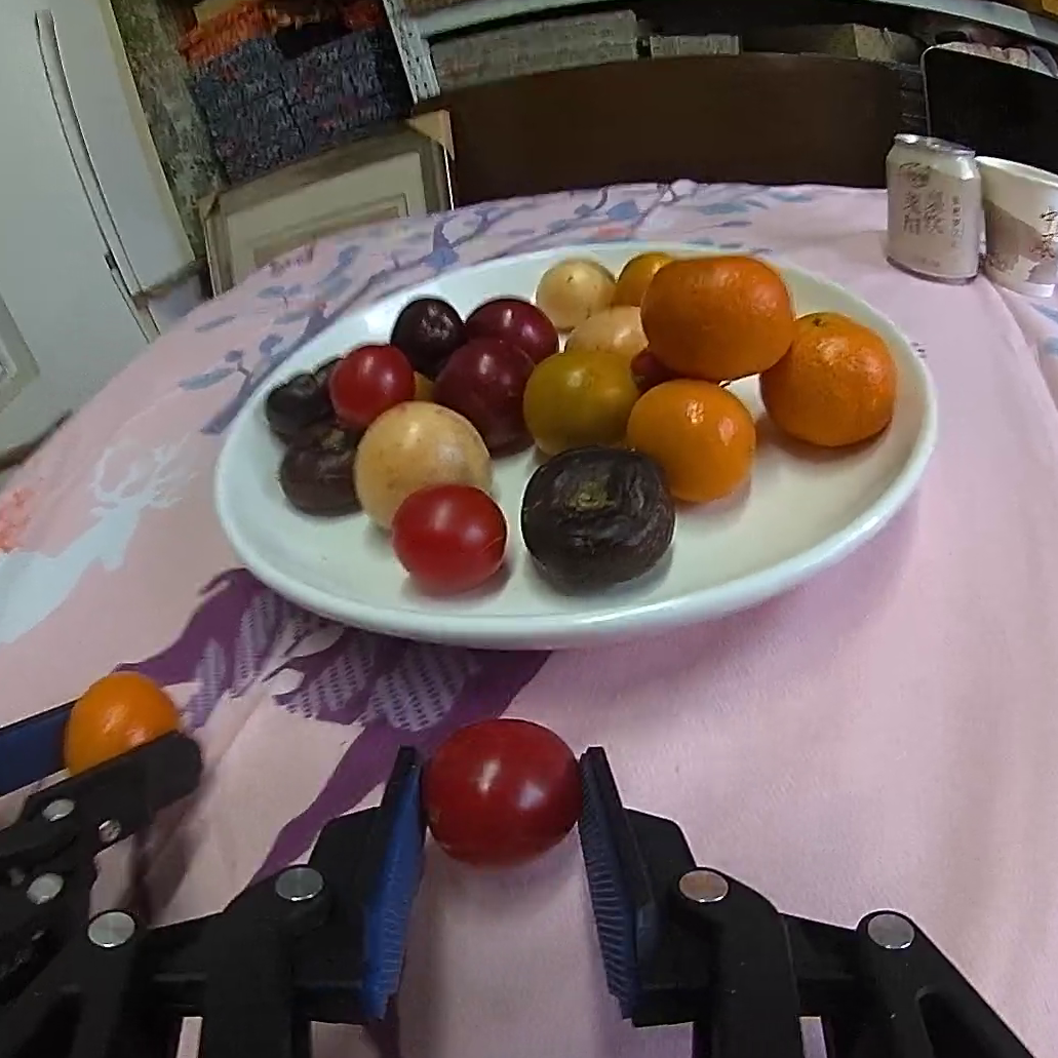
which one is more distant the white plate @ (805,511) or the red tomato @ (502,784) Answer: white plate
What's the red tomato @ (502,784)'s width (m)? Digits only. Answer: 0.029
If I drew a straight line from the small orange @ (691,427) to the red tomato @ (502,784), how long would it be (m)? Digits only. Answer: 0.109
